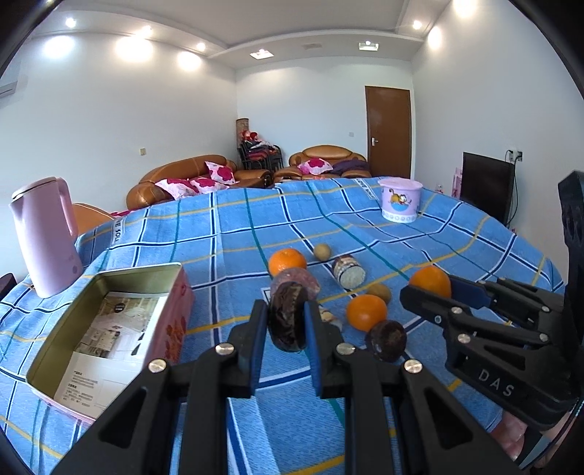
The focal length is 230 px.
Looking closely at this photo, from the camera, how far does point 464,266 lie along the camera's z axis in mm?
265

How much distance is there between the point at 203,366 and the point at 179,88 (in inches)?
145.34

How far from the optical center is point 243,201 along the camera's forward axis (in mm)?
468

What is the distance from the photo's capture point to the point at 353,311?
0.631 ft

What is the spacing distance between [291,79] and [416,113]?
2460 millimetres

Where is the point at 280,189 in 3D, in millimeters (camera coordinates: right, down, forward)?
(-11, -138, 497)

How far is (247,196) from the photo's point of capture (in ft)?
1.560

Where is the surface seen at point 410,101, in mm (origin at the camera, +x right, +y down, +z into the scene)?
(2336, -2783, 3016)

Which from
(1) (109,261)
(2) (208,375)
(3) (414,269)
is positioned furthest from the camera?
(1) (109,261)

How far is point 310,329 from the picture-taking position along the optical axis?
9.3 centimetres

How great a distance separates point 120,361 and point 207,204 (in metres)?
0.368

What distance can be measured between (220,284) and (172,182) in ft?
7.468

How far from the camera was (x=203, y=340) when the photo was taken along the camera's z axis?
193 mm

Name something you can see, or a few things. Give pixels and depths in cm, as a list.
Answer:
- open tin (109, 329): 19.5 cm
- dark passion fruit (288, 316): 11.3 cm

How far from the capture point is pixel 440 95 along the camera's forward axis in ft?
7.034

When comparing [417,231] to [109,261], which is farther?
[417,231]

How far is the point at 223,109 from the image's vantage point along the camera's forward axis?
349.3cm

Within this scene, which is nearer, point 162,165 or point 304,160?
point 162,165
